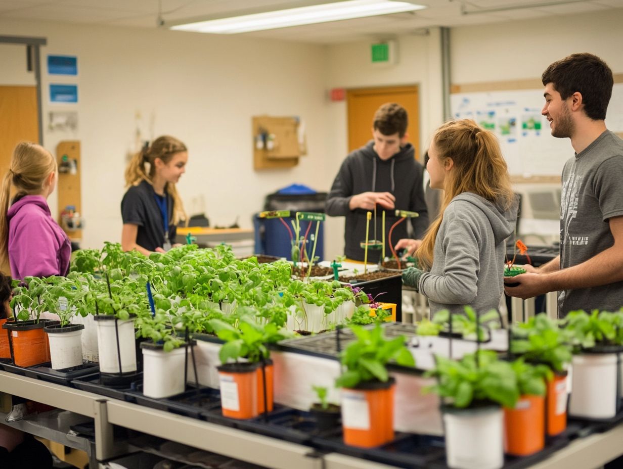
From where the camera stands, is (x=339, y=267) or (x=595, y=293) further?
(x=339, y=267)

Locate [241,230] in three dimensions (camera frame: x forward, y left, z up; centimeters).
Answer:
(689, 62, 4)

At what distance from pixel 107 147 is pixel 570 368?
5589 millimetres

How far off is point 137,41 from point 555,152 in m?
3.81

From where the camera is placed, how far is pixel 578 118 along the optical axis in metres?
2.52

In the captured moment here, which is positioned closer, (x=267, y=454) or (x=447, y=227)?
(x=267, y=454)

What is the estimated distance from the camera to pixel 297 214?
383 cm

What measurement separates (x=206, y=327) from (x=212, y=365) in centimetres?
11

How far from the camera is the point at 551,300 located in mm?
4824

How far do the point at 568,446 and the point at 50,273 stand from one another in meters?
2.13

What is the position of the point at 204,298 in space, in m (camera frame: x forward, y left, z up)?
(2.51, 0.34, -0.21)

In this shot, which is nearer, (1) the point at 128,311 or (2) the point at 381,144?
(1) the point at 128,311

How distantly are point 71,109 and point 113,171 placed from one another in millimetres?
641

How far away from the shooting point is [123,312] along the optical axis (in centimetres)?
223

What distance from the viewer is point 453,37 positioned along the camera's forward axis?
24.2ft

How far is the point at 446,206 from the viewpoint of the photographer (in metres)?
2.45

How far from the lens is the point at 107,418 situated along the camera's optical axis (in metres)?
2.20

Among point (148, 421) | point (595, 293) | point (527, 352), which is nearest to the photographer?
point (527, 352)

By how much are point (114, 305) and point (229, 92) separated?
5.72 m

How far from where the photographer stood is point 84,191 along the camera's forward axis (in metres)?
6.64

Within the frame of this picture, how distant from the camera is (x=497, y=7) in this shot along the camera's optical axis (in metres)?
6.10

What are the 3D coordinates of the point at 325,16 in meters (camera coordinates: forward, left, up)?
(5.48, -0.10, 1.52)

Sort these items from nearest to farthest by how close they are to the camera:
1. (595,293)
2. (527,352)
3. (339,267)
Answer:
(527,352), (595,293), (339,267)
